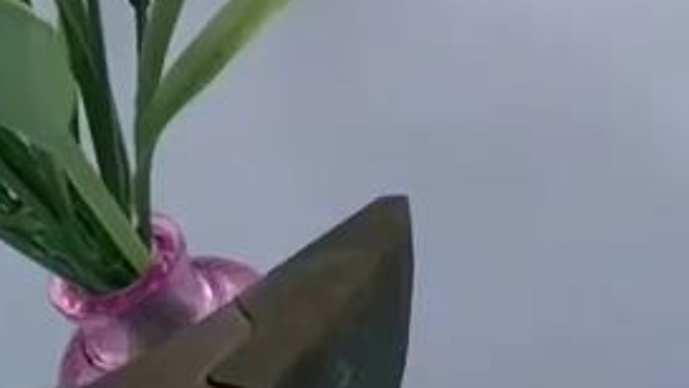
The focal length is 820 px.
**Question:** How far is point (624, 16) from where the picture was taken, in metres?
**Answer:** The camera is 0.421 m from point (624, 16).

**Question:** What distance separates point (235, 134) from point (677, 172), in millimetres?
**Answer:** Approximately 214 mm.

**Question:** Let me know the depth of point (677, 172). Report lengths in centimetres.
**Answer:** 33.9 cm, roughly.

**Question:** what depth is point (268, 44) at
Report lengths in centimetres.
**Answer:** It's about 47.0 cm away.

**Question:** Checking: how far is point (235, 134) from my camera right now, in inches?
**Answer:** It's about 16.6 in away.

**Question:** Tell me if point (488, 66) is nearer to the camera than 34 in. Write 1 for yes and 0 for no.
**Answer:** 1

